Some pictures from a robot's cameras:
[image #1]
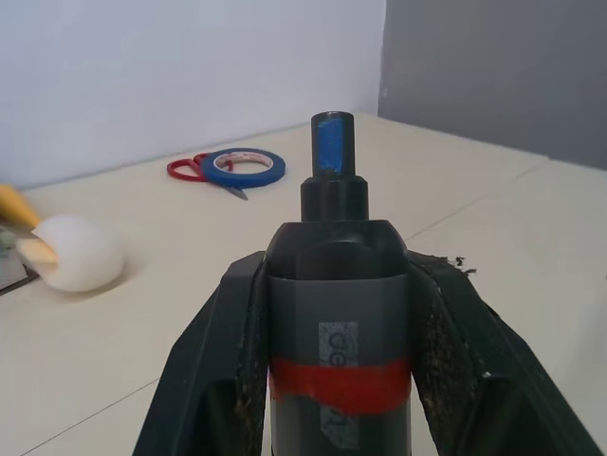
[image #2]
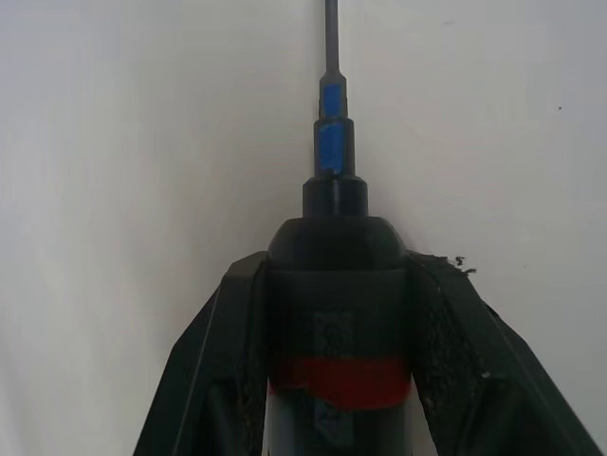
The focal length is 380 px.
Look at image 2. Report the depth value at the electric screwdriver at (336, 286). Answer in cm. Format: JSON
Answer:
{"value_cm": 7.7}
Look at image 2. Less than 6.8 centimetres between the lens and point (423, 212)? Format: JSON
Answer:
{"value": false}
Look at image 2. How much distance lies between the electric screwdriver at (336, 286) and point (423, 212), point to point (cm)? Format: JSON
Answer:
{"value_cm": 3.2}
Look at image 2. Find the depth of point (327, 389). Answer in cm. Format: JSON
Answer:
{"value_cm": 7.6}
